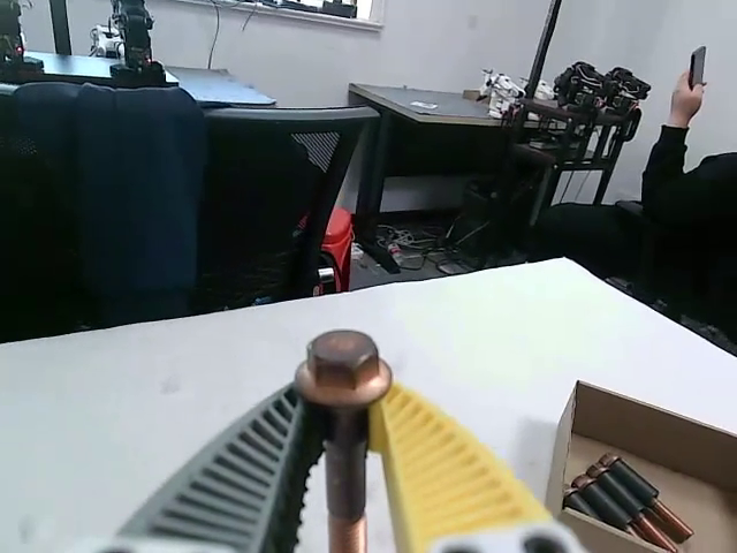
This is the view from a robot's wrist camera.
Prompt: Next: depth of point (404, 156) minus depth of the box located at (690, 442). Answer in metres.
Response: 2.08 meters.

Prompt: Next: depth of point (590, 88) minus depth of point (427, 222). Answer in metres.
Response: -0.71 meters.

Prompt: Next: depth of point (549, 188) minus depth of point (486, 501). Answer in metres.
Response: 2.07 meters.

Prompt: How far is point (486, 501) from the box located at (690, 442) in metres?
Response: 0.50 meters.

